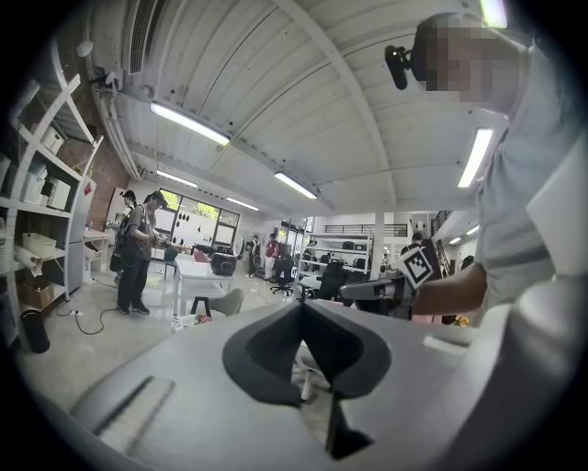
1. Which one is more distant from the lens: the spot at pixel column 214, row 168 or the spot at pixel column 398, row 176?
spot at pixel column 214, row 168
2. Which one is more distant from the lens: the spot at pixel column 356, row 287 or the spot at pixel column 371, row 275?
spot at pixel column 371, row 275
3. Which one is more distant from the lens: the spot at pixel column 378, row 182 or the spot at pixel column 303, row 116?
spot at pixel column 378, row 182
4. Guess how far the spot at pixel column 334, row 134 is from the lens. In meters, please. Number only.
1.72
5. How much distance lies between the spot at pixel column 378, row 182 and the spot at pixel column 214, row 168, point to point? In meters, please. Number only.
3.87
